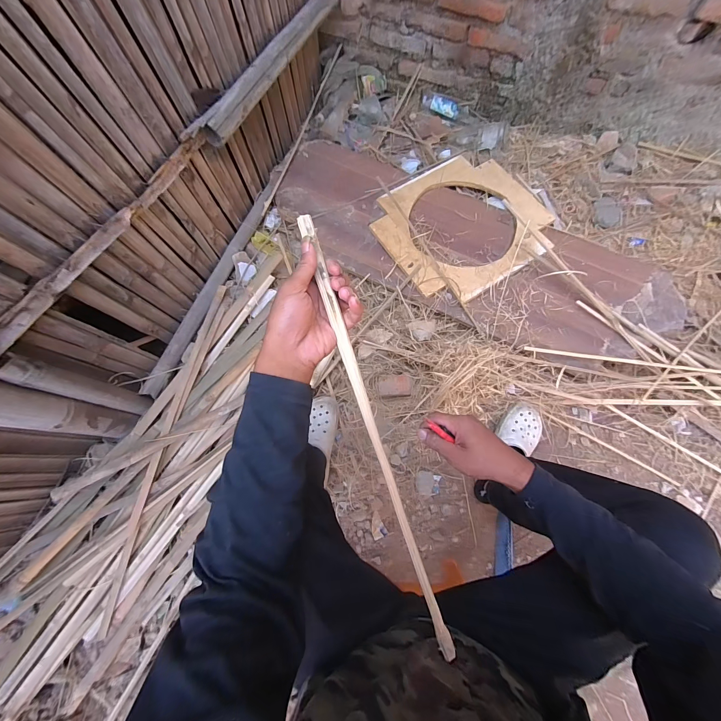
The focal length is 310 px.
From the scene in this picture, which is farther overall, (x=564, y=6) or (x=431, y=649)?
(x=564, y=6)

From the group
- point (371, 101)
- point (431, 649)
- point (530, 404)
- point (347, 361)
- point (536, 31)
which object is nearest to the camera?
point (347, 361)

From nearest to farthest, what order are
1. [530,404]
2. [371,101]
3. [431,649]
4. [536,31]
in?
[431,649] < [530,404] < [536,31] < [371,101]

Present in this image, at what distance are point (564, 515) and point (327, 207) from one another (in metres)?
0.998

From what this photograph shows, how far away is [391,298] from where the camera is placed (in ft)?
2.946

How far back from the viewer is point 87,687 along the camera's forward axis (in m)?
0.620

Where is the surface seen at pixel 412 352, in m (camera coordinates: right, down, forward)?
(0.141, -0.021, 0.834)

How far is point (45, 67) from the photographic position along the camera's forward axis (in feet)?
1.543

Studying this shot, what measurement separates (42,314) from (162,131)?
45.7 cm

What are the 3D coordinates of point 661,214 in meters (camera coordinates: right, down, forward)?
(0.950, -0.460, 0.968)

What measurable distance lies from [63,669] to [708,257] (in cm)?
193.4

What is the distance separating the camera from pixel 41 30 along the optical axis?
1.495ft

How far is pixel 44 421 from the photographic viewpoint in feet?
1.950

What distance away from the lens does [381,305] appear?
913 millimetres

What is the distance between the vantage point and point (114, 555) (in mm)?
690

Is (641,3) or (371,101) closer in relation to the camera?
(641,3)

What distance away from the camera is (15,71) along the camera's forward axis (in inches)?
17.58

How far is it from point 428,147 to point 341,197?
0.394 m

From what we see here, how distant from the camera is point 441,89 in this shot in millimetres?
1120

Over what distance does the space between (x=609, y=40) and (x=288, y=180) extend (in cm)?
101.5

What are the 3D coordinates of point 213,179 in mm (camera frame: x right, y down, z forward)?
(-400, -493, 835)

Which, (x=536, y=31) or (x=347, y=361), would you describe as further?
(x=536, y=31)

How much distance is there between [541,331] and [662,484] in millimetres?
481
